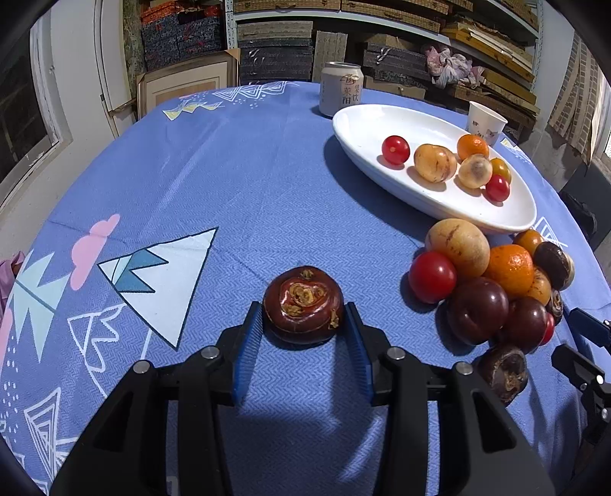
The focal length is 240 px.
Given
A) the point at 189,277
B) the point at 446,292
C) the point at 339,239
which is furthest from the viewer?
the point at 339,239

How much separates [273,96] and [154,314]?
42.7 cm

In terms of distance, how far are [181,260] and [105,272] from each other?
7.3 cm

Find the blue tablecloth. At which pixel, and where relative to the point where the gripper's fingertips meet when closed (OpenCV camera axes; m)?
(229, 172), offset (-0.070, -0.112, 0.083)

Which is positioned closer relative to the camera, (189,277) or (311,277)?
(311,277)

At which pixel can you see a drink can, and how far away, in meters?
(341, 89), 0.275 meters

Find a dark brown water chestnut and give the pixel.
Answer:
(304, 303)

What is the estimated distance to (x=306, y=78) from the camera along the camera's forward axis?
1.020 meters

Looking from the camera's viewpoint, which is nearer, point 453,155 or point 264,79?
point 453,155

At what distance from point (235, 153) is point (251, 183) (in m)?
0.067

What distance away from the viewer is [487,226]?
0.423ft

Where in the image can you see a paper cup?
[485,123]

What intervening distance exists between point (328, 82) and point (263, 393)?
0.363 m

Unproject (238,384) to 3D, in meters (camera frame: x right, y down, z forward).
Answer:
(-0.021, 0.045, 0.068)

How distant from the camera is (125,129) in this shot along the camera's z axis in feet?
3.169

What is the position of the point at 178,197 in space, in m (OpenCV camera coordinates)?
(-0.112, -0.049, 0.190)

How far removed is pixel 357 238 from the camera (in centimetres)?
16.2

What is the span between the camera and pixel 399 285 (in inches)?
5.45

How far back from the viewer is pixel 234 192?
0.632ft

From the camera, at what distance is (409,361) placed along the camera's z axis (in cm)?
7.0

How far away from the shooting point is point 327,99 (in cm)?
29.6
